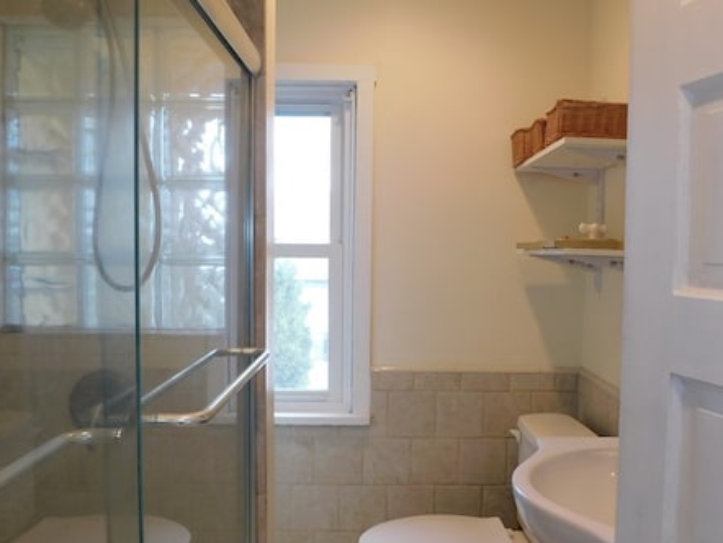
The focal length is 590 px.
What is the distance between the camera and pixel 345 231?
2281mm

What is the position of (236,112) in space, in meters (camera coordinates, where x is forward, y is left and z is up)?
(1.39, 0.29, 0.37)

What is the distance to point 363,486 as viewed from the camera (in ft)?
7.21

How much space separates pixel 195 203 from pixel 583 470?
118 centimetres

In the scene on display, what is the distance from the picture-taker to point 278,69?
7.10 feet

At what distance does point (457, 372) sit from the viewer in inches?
86.0

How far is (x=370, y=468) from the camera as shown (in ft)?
7.21

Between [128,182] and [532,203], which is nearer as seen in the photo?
[128,182]

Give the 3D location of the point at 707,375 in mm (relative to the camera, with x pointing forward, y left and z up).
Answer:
(664, -408, -123)

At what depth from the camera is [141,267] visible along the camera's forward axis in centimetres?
101

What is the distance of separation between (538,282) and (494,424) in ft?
1.84

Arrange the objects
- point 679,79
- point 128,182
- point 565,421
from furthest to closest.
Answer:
point 565,421
point 128,182
point 679,79

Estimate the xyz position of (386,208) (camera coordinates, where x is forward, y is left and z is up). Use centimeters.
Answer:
(219, -10, 23)

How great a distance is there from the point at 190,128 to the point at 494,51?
1.38m

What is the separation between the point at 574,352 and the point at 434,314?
1.82 feet

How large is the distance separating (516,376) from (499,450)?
11.2 inches

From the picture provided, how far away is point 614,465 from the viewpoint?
152cm

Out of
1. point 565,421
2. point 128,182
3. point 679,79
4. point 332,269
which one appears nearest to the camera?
point 679,79

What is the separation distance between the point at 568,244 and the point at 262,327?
2.92 feet

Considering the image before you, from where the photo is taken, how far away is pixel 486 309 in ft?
7.17

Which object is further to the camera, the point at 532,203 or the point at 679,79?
the point at 532,203

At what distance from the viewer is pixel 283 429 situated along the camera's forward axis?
7.25 ft

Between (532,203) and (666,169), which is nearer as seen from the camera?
(666,169)
